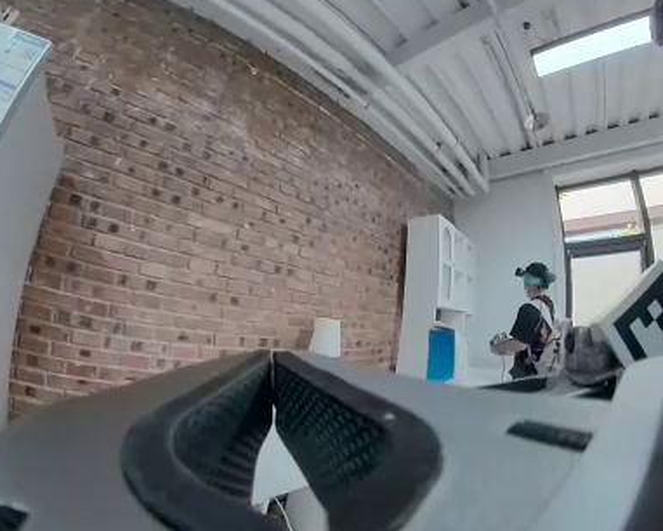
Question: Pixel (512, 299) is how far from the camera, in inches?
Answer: About 102.1 inches.

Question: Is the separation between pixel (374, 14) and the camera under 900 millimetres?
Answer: No

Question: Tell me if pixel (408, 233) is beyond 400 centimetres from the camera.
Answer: No

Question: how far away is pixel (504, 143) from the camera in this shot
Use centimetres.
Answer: 249.4 centimetres from the camera.

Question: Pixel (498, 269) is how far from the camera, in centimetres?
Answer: Pixel (498, 269) sits about 272.8 centimetres away.

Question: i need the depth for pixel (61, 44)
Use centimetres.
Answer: That's 44.8 centimetres.

